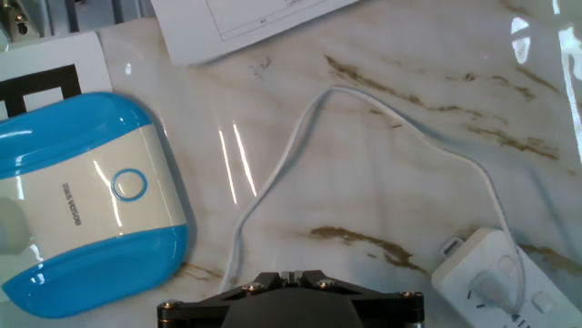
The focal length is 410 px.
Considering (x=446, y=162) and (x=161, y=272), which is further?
(x=446, y=162)

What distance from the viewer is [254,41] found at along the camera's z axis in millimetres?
347

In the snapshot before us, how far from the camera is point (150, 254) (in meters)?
0.337

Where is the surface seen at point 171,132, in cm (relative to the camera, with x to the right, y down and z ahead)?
(-10.8, -3.3, 35.9)

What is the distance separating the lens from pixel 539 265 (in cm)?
37.0

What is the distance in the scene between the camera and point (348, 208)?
365 mm

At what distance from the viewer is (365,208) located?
0.366 m

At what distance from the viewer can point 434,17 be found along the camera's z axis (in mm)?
371

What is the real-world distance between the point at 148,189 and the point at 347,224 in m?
0.172

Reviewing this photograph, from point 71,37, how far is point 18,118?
83 mm

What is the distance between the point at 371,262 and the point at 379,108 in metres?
0.137

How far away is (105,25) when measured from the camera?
0.362 m

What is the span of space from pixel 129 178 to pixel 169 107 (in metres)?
0.070

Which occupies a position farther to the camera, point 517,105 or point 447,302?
point 517,105

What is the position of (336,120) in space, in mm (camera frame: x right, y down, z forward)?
(38, -44, 366)

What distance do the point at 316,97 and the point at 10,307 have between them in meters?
0.321

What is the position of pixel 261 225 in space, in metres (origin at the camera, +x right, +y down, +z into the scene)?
(-0.029, 0.049, 0.362)

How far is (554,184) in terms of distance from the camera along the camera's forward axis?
37.2cm

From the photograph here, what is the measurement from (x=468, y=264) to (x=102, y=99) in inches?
12.99

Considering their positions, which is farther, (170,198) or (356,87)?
(356,87)

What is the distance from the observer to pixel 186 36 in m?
0.349
